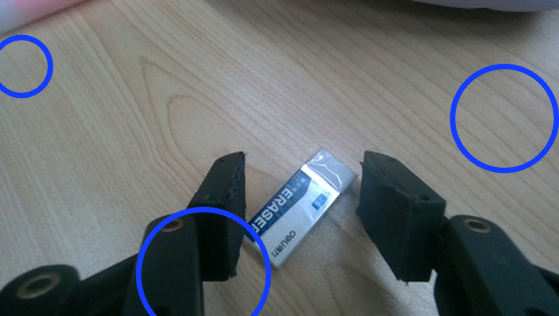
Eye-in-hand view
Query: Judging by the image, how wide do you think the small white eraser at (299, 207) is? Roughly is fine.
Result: ~17 millimetres
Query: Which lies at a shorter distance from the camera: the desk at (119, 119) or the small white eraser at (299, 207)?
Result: the small white eraser
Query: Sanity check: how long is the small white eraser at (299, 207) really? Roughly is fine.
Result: ~43 millimetres
